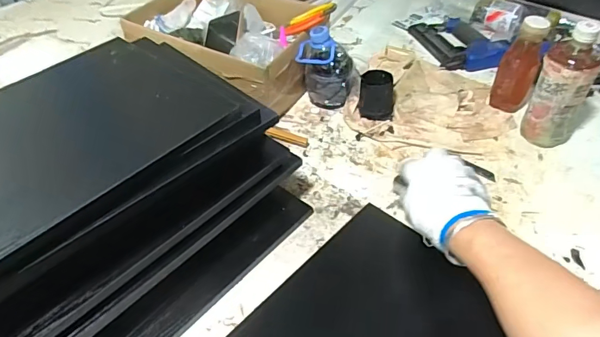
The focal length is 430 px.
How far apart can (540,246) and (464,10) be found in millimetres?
686

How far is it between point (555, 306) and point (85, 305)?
0.398 m

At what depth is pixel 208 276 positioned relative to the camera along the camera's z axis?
537 millimetres

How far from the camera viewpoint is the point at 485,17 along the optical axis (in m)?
0.957

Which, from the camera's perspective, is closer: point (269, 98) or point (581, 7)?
point (269, 98)

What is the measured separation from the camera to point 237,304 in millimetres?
517

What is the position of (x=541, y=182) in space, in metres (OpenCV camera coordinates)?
(0.369, 0.022, 0.664)

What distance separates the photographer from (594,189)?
25.39 inches

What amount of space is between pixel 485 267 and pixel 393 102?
1.531 feet

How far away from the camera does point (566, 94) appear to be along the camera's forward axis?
2.106ft

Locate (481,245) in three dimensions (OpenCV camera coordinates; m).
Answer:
(0.157, 0.067, 0.376)

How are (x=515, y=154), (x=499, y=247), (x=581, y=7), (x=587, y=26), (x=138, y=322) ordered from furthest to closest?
(x=581, y=7) → (x=515, y=154) → (x=587, y=26) → (x=138, y=322) → (x=499, y=247)

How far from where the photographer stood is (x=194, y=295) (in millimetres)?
522

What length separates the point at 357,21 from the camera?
1055 mm

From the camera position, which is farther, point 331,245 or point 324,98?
point 324,98

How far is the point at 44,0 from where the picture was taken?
1.125 meters

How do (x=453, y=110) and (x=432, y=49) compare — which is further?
(x=432, y=49)

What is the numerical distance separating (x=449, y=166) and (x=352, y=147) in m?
0.263

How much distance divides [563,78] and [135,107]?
1.979 feet

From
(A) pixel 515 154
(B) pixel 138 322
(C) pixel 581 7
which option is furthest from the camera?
(C) pixel 581 7

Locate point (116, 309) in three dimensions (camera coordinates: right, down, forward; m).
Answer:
(-0.184, 0.141, 0.436)

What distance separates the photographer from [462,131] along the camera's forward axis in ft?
2.465

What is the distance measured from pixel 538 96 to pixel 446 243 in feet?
1.283
